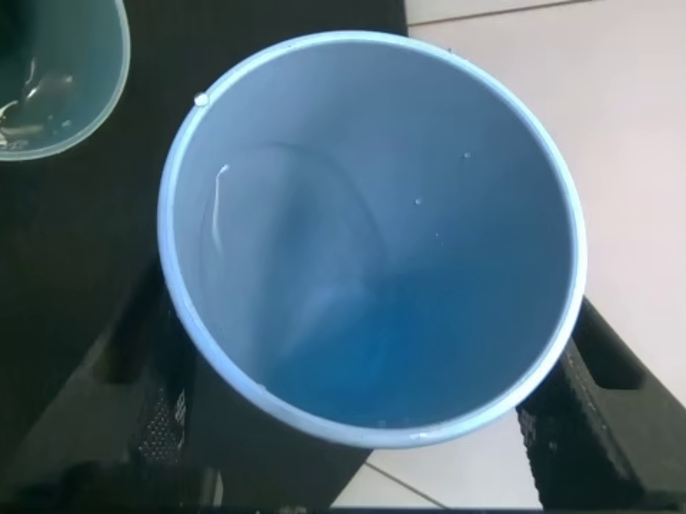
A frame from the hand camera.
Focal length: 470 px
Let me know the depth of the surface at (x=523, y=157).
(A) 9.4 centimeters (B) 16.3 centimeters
(A)

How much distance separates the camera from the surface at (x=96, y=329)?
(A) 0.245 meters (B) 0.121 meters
(A)

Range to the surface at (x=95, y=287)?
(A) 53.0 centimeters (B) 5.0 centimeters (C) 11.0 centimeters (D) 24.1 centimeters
(D)

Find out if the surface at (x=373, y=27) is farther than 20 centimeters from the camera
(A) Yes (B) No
(A)

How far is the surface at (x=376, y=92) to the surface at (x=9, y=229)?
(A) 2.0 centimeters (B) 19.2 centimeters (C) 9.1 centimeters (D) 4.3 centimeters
(B)

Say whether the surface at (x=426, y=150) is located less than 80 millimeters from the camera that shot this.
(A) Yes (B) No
(B)

